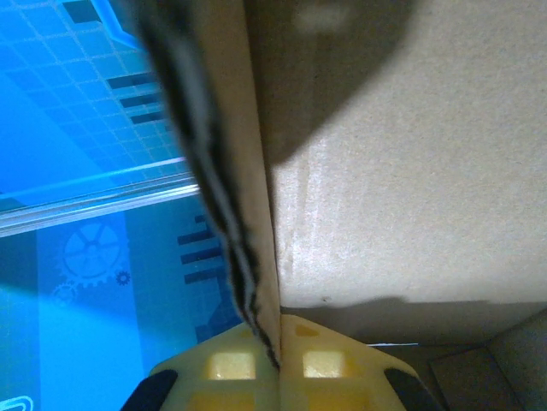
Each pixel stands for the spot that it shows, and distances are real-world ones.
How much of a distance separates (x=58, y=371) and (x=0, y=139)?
0.434 metres

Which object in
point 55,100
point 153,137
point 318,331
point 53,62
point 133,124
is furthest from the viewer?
point 153,137

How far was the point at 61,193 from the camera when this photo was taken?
0.689 m

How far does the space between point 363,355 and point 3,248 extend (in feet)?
2.862

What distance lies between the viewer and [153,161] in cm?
66.8

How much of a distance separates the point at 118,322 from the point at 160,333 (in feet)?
0.290

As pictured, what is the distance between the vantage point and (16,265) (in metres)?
0.695

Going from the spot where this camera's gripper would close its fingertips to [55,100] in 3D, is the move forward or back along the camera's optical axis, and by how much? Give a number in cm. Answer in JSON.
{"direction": "forward", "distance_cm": 37.3}

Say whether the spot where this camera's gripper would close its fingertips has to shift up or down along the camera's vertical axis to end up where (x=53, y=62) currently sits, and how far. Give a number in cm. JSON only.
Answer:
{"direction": "up", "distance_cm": 21.6}

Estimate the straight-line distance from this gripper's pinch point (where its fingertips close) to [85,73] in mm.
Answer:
475

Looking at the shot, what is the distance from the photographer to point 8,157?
0.551 meters

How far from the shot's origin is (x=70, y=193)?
69.7cm

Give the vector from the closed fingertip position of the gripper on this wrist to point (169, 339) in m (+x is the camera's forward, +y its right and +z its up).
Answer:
(0.568, -0.210, -0.224)

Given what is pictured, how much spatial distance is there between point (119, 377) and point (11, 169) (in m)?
0.428

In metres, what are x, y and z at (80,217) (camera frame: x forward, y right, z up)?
(0.727, -0.425, -0.018)

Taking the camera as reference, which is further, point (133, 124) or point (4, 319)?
point (4, 319)

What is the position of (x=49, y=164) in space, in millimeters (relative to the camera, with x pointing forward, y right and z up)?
(596, -404, 79)

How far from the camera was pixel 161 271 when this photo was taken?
70.5cm

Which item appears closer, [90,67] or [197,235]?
[90,67]

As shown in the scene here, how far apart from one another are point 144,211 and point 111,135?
223mm

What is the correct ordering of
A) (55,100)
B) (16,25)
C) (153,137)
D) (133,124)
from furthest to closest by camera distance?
(153,137) > (133,124) > (55,100) > (16,25)

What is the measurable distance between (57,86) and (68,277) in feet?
1.373

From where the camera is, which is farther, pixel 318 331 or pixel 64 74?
pixel 64 74

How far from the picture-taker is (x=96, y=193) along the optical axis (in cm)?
71.9

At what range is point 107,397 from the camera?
623 millimetres

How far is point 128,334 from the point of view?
0.661 meters

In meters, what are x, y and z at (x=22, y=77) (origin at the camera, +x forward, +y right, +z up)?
(0.420, -0.320, 0.166)
